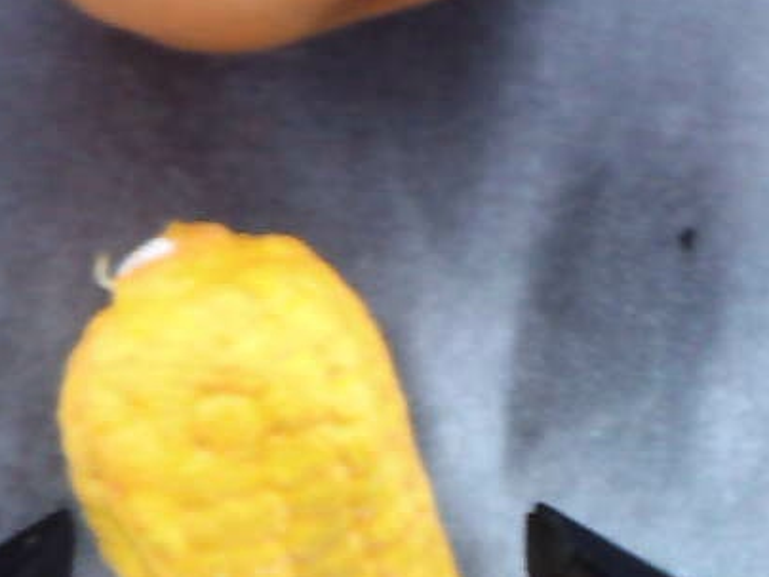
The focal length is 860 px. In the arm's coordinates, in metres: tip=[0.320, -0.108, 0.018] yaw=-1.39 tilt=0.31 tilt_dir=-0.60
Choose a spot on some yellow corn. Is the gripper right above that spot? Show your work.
Yellow corn: pixel (269, 553)
Where the gripper would land: (299, 536)
Error right in the image ≈ -0.010 m
Error up in the image ≈ 0.010 m
Image right, in the arm's axes = (cos(yaw), sin(yaw)) = (cos(-1.39), sin(-1.39)) = (0.180, -0.984)
Image up, in the arm's axes = (-sin(yaw), cos(yaw)) = (0.984, 0.180)
Move = error right × image right + error up × image up = -0.010 × (0.180, -0.984) + 0.010 × (0.984, 0.180) = (0.008, 0.012) m
Goal = tip + move = (0.320, -0.108) + (0.008, 0.012) = (0.328, -0.096) m
Distance to move = √(0.008² + 0.012²) = 0.014 m
Lined up (within 0.02 m)? 0.014 < 0.02, so yes
